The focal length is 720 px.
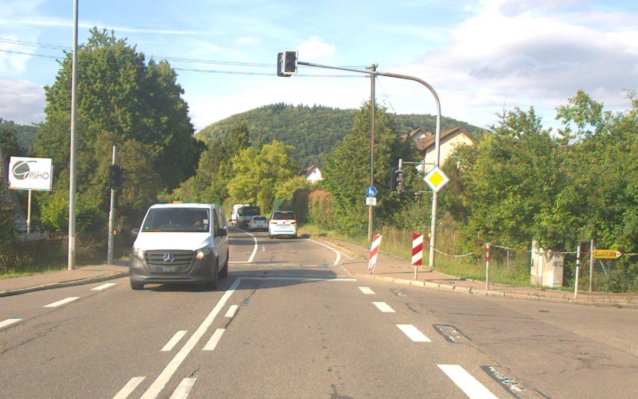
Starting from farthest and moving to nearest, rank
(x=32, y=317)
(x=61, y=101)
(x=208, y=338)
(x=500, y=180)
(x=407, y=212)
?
(x=61, y=101) → (x=407, y=212) → (x=500, y=180) → (x=32, y=317) → (x=208, y=338)

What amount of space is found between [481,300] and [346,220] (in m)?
34.5

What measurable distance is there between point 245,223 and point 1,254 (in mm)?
56019

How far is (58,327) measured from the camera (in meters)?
10.3

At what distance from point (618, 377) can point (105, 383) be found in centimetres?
525

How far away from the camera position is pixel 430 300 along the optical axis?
14.3 metres

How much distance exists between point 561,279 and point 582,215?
5.54 ft

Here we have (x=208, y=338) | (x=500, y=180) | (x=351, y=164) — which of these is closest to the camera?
(x=208, y=338)

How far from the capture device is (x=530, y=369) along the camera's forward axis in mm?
7650

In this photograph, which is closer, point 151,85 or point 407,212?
point 407,212

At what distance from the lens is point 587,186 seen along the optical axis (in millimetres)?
19722

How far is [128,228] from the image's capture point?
39294 mm

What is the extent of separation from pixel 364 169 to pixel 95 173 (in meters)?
16.0

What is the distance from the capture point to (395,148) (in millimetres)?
46612

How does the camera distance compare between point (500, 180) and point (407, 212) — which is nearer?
point (500, 180)

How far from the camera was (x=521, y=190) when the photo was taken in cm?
2000

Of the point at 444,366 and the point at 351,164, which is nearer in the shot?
the point at 444,366

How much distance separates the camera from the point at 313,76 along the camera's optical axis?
4191 cm

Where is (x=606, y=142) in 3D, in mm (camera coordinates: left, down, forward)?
(-8101, -1522, 20938)

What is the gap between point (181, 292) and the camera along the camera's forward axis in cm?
1514

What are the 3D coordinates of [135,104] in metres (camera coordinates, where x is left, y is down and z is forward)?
(15.29, -7.53, 59.89)

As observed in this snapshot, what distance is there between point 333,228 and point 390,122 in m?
14.5

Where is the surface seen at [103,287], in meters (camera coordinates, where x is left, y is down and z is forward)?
(4.93, 1.91, 16.33)
